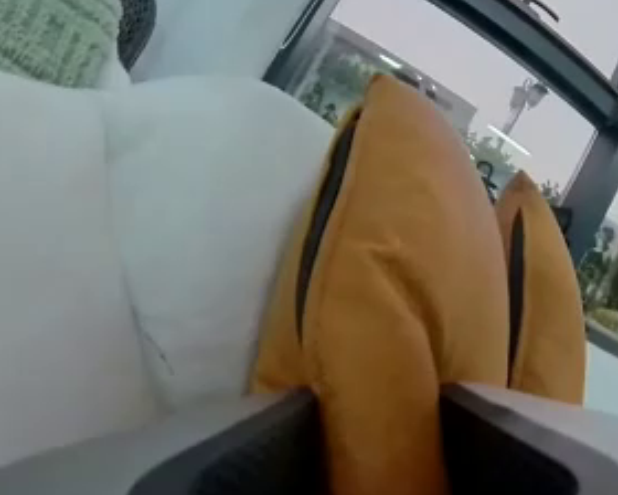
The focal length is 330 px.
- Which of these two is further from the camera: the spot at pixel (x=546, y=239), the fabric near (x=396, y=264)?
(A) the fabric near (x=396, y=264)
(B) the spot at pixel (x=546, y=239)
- (B)
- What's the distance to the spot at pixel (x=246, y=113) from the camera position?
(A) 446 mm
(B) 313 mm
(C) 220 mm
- (C)
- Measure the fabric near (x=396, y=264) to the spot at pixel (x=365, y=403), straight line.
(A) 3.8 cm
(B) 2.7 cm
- (A)
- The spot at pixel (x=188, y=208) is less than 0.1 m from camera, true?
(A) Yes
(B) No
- (B)
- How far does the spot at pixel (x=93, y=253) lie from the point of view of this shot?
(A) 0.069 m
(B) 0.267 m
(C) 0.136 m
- (C)
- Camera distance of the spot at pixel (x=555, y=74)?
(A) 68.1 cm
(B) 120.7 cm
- (A)
